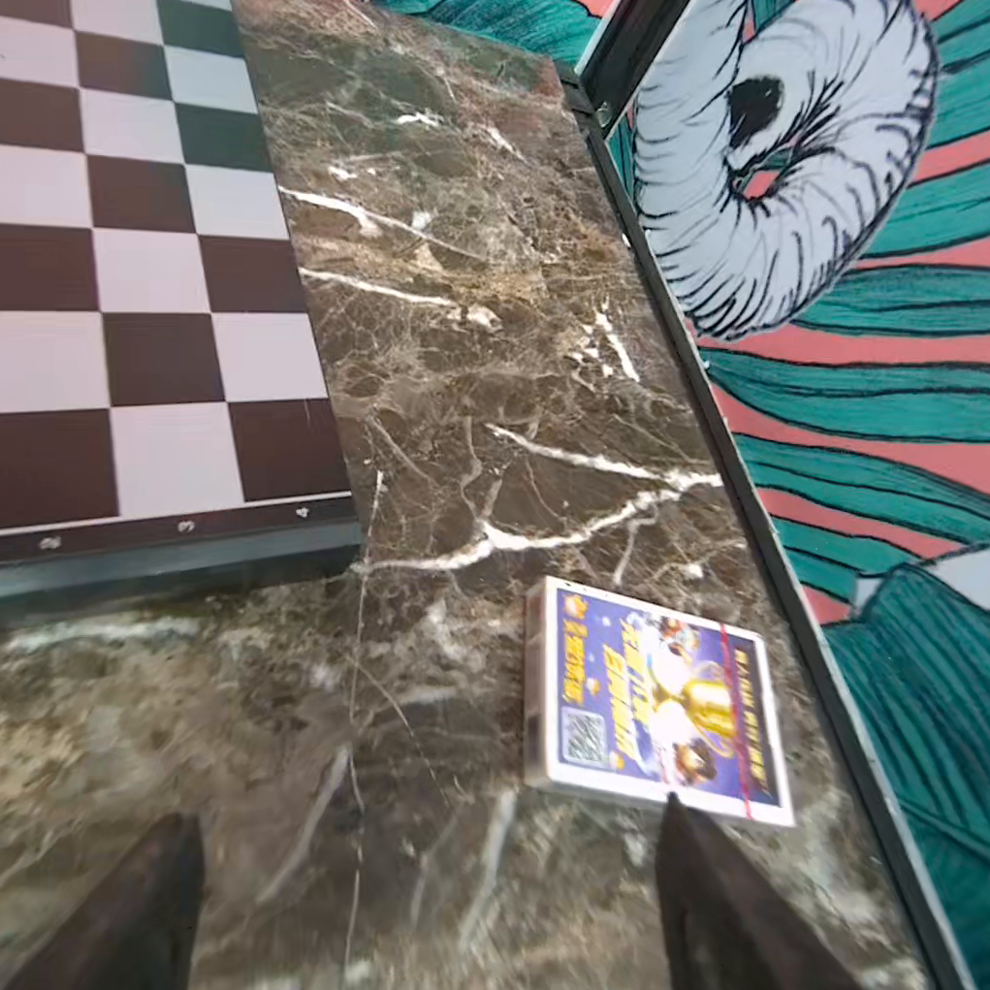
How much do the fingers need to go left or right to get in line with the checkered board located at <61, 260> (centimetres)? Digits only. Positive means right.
-10.7
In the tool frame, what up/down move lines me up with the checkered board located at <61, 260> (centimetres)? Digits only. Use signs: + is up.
5.5
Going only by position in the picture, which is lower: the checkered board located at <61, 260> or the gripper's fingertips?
the gripper's fingertips
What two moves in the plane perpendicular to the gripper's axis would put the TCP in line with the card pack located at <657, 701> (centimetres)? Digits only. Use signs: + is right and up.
(7.6, -6.8)
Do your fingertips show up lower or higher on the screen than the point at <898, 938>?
higher
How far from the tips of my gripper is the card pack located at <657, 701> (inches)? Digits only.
5.5
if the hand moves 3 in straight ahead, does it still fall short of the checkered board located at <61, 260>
yes
